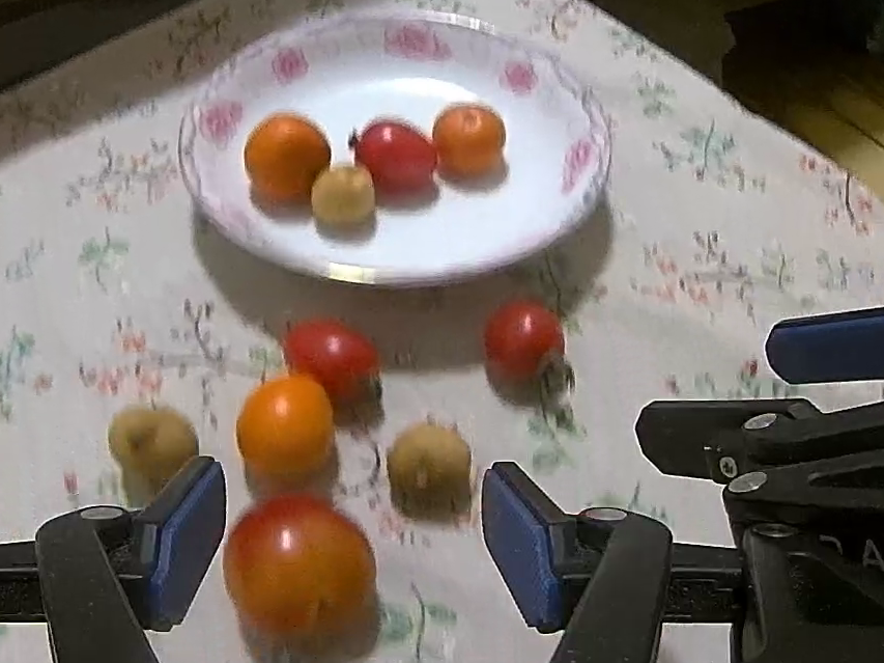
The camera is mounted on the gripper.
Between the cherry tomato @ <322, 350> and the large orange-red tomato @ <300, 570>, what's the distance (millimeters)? 86 mm
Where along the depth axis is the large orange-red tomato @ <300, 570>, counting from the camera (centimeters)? 19.5 cm
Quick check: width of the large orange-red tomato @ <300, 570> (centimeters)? 4.1 cm
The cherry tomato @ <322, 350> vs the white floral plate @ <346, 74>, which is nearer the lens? The cherry tomato
